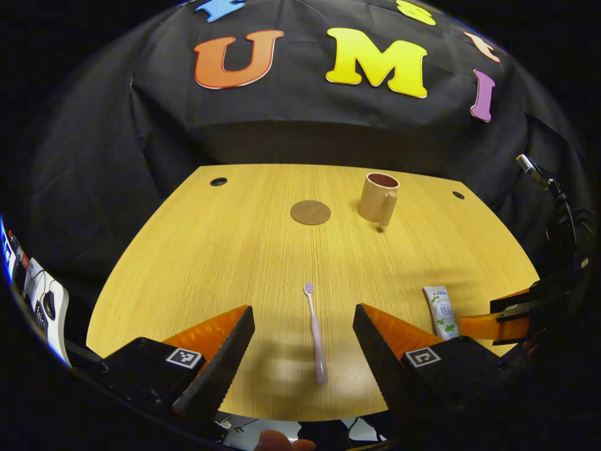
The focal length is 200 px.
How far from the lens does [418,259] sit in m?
0.291

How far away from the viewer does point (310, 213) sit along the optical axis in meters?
0.392

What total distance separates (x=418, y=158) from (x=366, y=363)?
2.181 ft

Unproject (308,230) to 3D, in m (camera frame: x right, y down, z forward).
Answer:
(0.015, 0.010, 0.358)

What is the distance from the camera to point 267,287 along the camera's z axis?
261 mm

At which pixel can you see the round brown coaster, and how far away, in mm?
(310, 212), 393 mm

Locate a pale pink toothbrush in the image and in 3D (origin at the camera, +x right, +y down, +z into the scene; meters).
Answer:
(316, 332), at (0.018, 0.140, 0.201)

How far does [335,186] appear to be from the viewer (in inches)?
18.95

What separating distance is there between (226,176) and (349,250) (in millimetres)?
401

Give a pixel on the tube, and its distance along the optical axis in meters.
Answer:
(441, 312), 0.201 meters

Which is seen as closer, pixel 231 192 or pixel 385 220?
pixel 385 220

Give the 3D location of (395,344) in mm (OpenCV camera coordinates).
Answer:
(49, 70, 78)

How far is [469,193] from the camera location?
0.515 metres

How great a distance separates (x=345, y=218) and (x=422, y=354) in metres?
0.339

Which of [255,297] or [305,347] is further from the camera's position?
[255,297]

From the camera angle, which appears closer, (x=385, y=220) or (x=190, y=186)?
(x=385, y=220)

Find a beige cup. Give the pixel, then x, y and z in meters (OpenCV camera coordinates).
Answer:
(379, 198), at (0.138, -0.056, 0.332)

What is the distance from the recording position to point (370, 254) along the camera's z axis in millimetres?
311

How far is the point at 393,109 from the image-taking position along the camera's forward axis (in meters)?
0.443

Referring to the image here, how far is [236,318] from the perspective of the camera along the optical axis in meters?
0.114

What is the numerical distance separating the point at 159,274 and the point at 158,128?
1.976 ft

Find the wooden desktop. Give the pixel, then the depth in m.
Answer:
[208,250], 0.308 m
